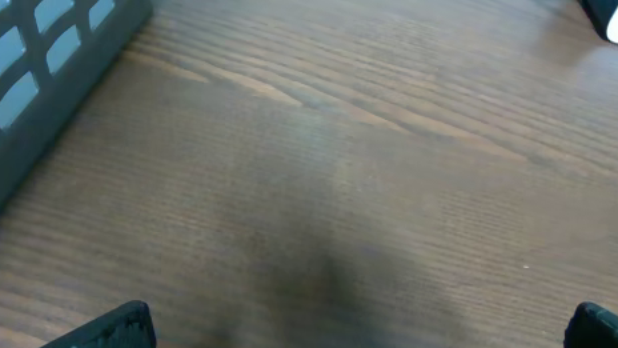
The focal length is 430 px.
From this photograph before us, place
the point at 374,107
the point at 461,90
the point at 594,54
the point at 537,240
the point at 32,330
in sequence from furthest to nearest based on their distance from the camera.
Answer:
1. the point at 594,54
2. the point at 461,90
3. the point at 374,107
4. the point at 537,240
5. the point at 32,330

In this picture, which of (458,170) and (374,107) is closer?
(458,170)

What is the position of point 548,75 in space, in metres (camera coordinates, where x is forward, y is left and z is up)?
(0.346, -0.203, 0.084)

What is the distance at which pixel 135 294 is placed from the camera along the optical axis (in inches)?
7.91

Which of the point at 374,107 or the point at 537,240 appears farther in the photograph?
the point at 374,107

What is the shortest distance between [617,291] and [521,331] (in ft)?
0.239

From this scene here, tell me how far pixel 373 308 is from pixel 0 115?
7.10 inches

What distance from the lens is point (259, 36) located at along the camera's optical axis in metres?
0.322

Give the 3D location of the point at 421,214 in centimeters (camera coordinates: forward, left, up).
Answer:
(24.6, -6.6, -2.3)

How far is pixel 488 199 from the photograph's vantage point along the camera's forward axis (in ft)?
0.846

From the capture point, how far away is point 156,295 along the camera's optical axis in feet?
0.661

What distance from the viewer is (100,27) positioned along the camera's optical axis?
0.800 ft

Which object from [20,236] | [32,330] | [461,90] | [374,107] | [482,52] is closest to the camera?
[32,330]

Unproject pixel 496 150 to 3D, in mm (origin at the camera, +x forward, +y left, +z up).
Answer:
(284, -129, 16)

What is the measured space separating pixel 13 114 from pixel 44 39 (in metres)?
0.035

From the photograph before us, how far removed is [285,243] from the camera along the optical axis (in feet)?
0.736

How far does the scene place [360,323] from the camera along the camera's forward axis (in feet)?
0.668

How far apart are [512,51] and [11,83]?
1.148 ft

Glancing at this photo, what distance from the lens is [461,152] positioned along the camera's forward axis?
279 mm

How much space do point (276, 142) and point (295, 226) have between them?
0.059 meters

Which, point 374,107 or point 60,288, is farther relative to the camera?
point 374,107

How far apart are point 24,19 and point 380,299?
0.638 ft

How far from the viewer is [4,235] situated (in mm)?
210
